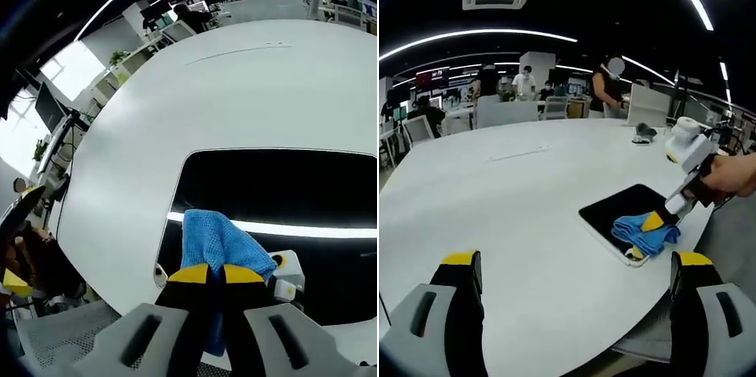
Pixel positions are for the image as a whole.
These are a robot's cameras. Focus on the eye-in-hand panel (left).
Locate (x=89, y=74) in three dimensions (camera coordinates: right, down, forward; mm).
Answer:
(-2814, -3078, 3125)

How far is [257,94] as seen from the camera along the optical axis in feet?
0.656

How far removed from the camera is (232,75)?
254 mm

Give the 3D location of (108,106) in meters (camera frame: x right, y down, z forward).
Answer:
(-0.358, -0.356, 0.599)

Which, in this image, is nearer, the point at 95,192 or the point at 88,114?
the point at 95,192

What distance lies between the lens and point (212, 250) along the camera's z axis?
4.20 inches

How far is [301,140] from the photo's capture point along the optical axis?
138mm

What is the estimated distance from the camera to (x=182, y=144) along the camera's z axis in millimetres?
221

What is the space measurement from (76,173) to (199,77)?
43.6 centimetres

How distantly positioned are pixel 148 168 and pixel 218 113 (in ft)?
0.418

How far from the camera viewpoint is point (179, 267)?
144 millimetres

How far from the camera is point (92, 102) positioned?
11.713 feet

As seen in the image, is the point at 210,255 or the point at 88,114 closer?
the point at 210,255

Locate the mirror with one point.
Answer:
[283, 212]

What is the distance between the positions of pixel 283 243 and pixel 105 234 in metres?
0.239

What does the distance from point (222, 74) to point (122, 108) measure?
0.337 m

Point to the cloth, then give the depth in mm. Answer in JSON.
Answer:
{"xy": [214, 240], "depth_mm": 112}

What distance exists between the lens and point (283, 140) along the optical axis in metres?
0.149

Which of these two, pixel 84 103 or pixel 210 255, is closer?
pixel 210 255
